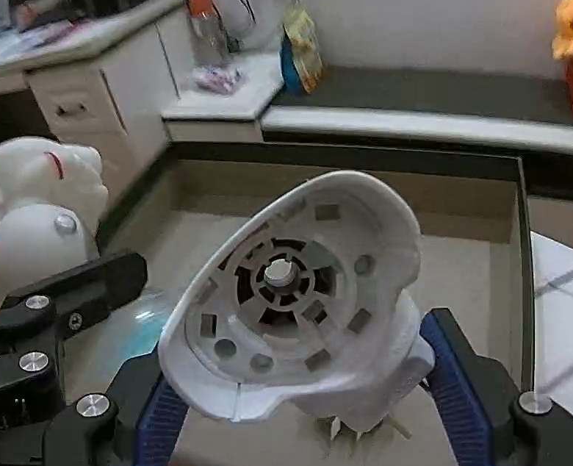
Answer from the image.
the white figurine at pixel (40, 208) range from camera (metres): 0.146
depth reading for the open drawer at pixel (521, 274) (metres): 0.219
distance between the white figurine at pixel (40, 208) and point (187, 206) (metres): 0.227
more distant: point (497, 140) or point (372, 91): point (372, 91)
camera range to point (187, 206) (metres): 0.373
